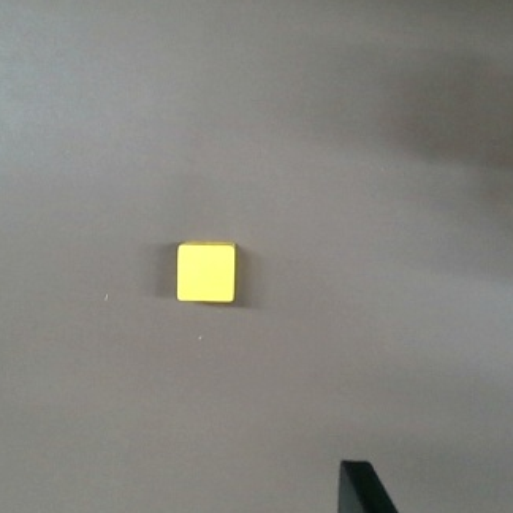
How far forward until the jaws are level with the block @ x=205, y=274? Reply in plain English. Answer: Measured along the approach axis, the fingertips are short of the block @ x=205, y=274 by 14.6in.
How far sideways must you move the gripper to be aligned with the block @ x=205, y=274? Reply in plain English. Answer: Taken left-right from the claw, the block @ x=205, y=274 is located 0.6in right.
